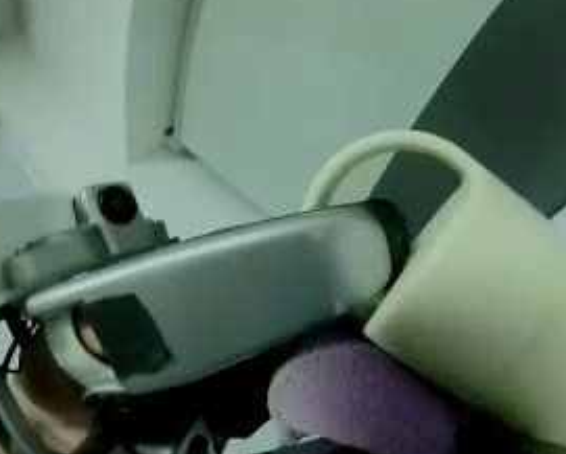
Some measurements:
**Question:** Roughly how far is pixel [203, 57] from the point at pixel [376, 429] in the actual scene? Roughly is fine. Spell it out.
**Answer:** forty-one inches

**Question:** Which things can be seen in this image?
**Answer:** A cream-coloured mug, a silver-grey device, a rounded purple object, part of what appears to be a hand, and pale background panels are in view.

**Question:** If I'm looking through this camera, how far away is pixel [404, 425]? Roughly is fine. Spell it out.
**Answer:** three inches

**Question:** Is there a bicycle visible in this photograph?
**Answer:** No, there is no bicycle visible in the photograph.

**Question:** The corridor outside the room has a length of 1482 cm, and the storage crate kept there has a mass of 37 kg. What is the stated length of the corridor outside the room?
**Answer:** The stated length of the corridor is 1482 cm.

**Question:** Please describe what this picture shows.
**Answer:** The picture shows a tilted close-up view of a silver-grey device beside a cream-coloured mug with a handle, with a rounded purple object below and pale panels in the background.

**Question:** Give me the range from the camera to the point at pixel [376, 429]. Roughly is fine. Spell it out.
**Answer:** three inches

